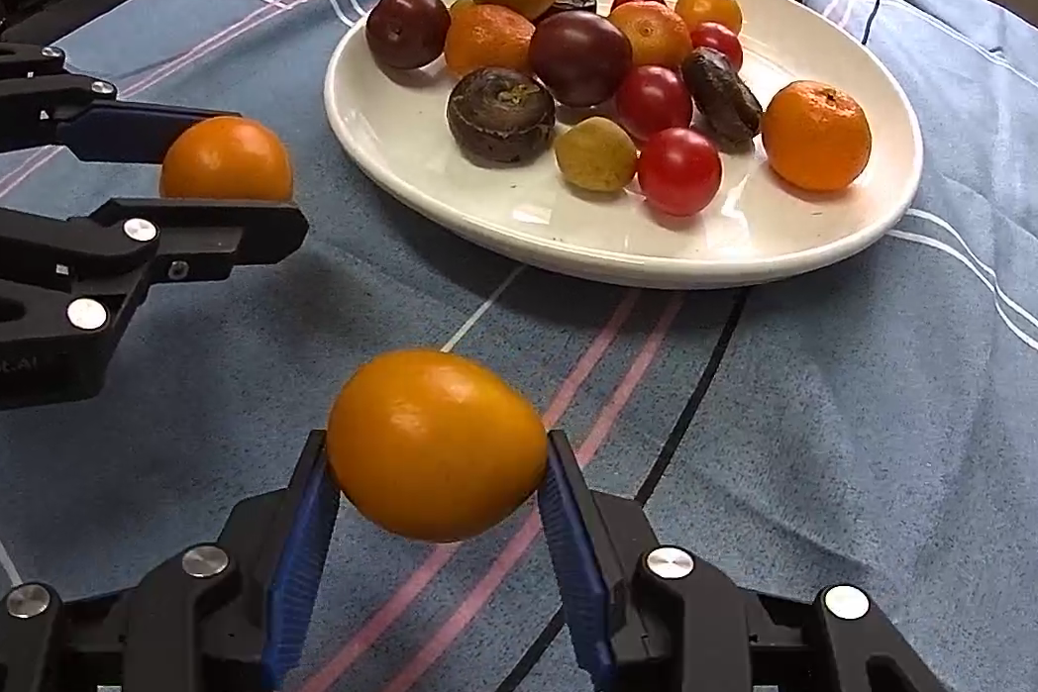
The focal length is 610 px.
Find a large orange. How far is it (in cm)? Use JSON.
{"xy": [433, 447], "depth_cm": 9.9}
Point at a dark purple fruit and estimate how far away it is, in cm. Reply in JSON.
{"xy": [405, 32], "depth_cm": 24.9}
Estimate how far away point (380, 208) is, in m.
0.23
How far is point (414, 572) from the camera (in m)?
0.14
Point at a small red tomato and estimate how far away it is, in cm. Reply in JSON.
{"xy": [680, 165], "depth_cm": 18.6}
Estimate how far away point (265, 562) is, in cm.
7.9
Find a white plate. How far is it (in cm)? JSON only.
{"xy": [758, 233], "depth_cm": 19.2}
